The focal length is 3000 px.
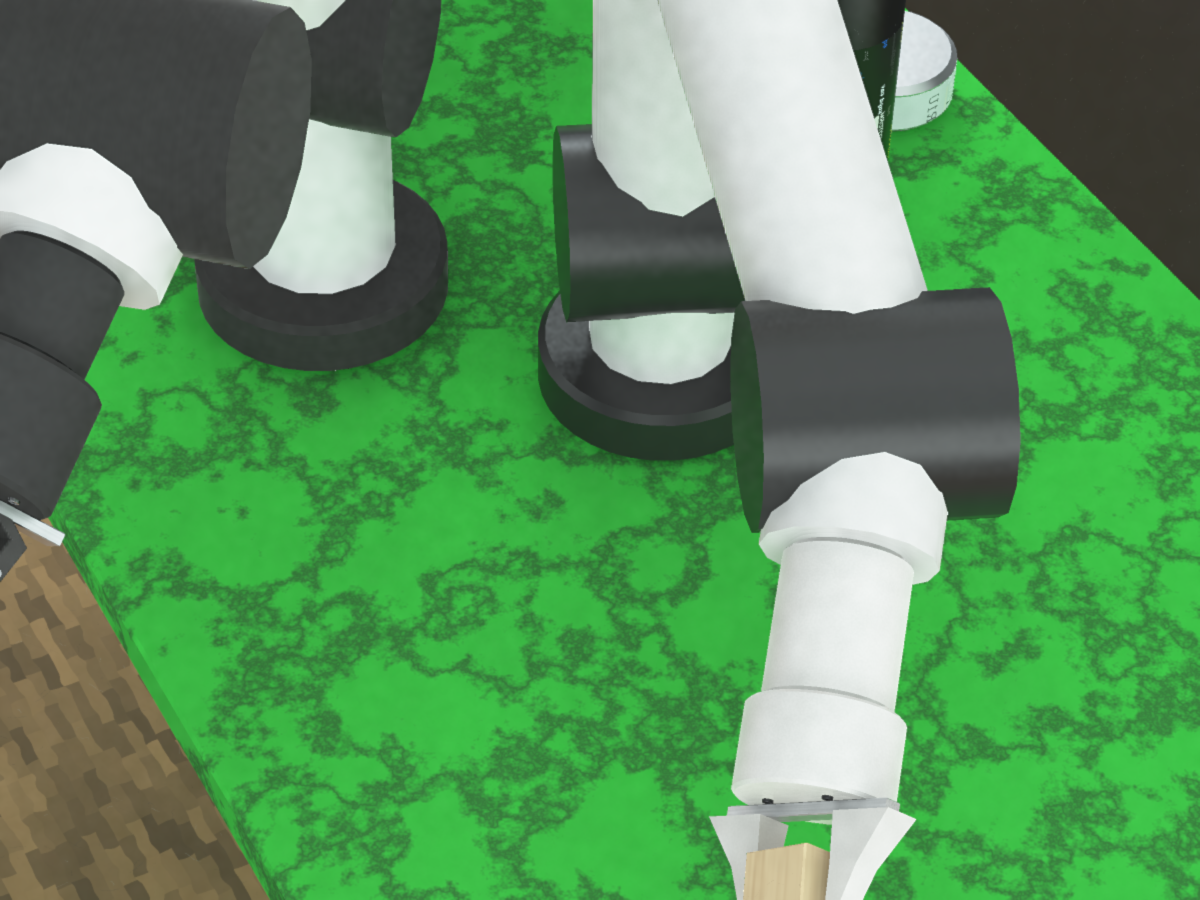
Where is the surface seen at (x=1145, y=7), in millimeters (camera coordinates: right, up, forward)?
(389, 316, 2142)

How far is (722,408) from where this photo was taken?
1.62m

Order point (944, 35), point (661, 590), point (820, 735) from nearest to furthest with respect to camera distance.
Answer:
point (820, 735), point (661, 590), point (944, 35)

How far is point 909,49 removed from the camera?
72.33 inches

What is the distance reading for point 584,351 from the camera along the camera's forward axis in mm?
1647

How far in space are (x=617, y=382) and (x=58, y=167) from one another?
19.18 inches

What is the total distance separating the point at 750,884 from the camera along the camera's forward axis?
1273 mm

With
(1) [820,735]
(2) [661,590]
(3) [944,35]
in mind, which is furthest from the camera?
(3) [944,35]

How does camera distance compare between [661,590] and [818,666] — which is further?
[661,590]

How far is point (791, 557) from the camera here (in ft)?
4.29

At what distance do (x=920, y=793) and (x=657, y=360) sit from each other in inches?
11.30

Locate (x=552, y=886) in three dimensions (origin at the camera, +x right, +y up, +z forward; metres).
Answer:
(-0.023, -0.209, 1.440)

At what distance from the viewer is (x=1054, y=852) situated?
57.43 inches

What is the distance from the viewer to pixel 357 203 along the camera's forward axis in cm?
163.8

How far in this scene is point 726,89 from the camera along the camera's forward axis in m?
1.35

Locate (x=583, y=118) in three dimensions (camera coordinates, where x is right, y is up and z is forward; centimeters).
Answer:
(-1.0, 20.3, 184.1)

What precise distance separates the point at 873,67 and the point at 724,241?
17.8cm

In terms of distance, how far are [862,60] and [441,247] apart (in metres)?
0.26

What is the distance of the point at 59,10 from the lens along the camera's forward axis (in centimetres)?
121.8

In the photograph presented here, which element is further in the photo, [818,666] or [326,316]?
[326,316]

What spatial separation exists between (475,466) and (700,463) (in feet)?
0.40

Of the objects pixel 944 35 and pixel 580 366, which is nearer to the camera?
pixel 580 366

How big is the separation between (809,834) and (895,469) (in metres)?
0.25
